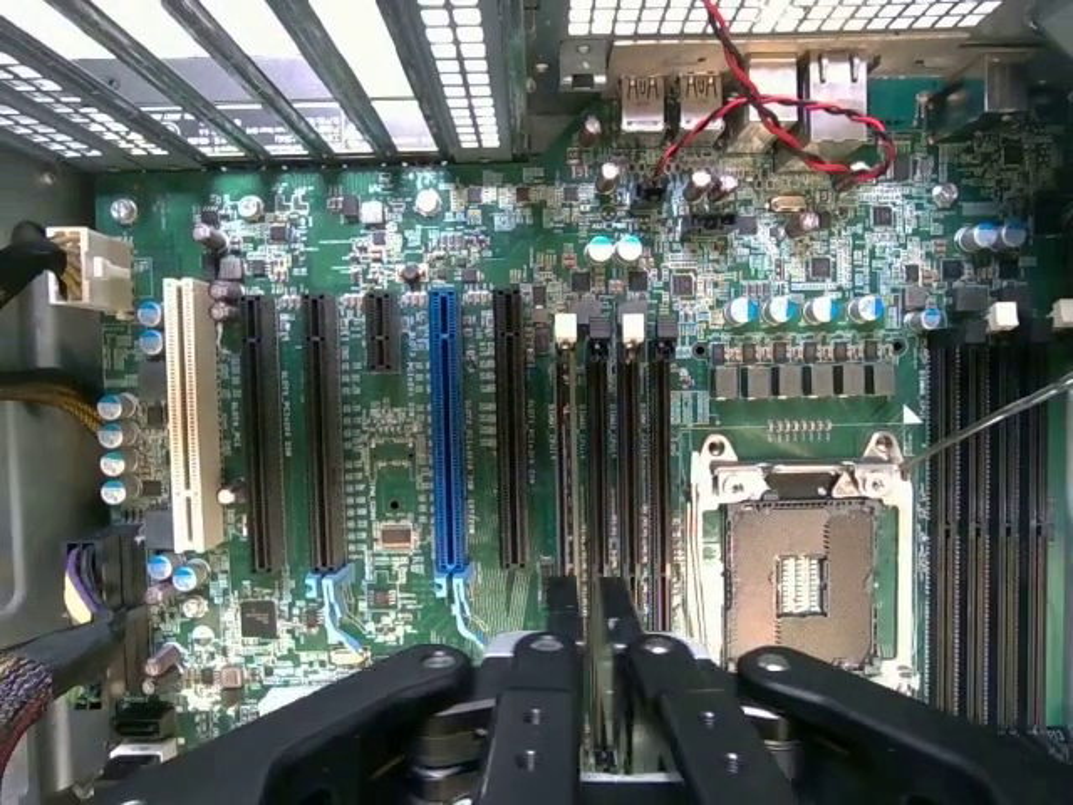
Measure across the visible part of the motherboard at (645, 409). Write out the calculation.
Physical size ≈ 29.4 cm
Edges: (106, 423), (1004, 401)
Apparent size = sqrt((1004 - 106)^2 + (423 - 401)^2) = 898 px
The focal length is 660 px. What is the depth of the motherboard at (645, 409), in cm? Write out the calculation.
Distance = focal length * physical size / apparent size = 660 * 29.4 / 898 = 21.6 cm
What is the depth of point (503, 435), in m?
0.217
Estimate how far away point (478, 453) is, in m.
0.220
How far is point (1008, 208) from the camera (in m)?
0.218
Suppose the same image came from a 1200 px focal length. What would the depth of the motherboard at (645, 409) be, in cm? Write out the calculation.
Distance = focal length * physical size / apparent size = 1200 * 29.4 / 898 = 39.3 cm
